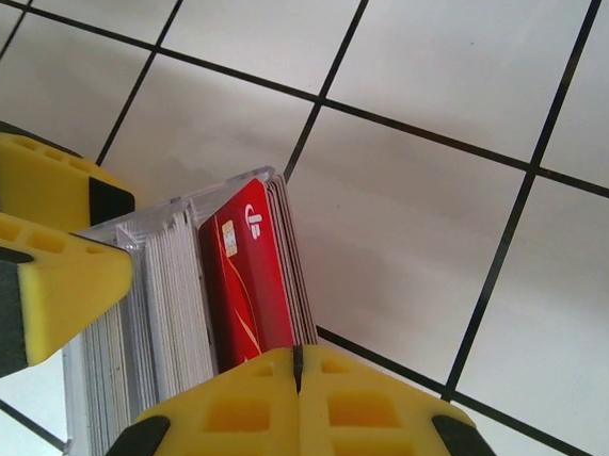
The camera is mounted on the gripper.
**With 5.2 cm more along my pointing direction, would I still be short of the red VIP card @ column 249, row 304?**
no

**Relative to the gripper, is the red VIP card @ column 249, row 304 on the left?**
yes

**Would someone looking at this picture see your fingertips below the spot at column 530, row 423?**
no

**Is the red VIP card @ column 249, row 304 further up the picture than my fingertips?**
yes

